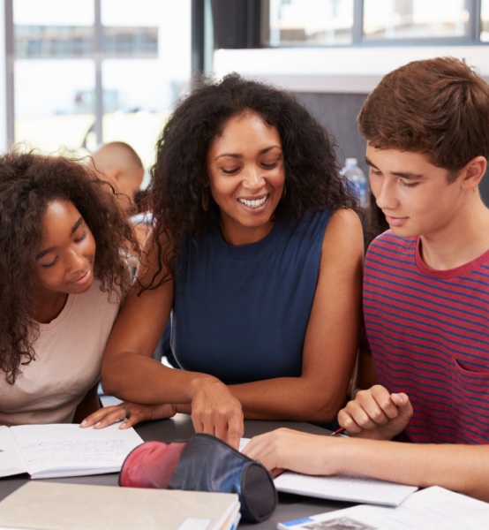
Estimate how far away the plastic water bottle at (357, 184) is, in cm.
446.9
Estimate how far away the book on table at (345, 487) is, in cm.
160.6
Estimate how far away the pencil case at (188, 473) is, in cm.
153.8
